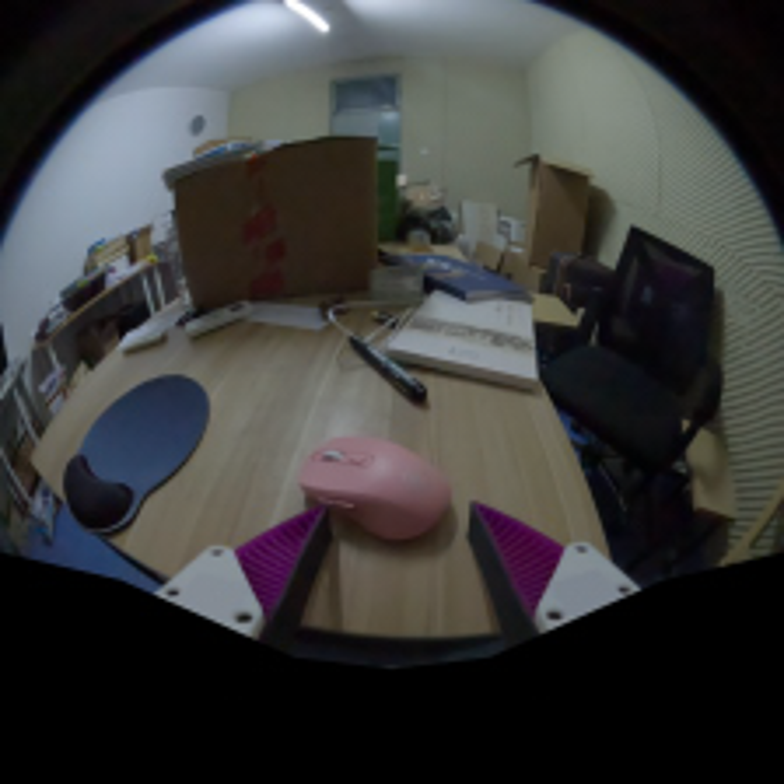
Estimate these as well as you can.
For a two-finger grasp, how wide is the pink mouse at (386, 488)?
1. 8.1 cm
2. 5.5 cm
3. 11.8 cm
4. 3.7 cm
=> 2.
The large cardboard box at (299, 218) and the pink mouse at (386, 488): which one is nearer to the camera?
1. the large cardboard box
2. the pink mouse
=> 2.
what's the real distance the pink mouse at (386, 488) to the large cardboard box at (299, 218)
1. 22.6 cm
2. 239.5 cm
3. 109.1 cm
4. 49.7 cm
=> 4.
